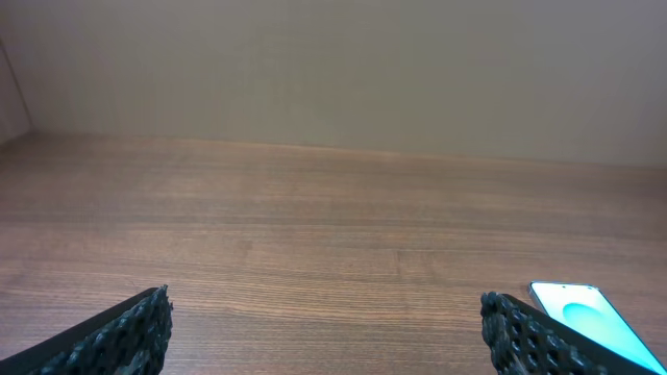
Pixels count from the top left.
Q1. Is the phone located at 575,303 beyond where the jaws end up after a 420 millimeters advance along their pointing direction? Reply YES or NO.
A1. NO

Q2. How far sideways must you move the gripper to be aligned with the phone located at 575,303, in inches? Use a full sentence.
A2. To line the gripper up with the phone located at 575,303, it needs to move 9.2 inches to the right.

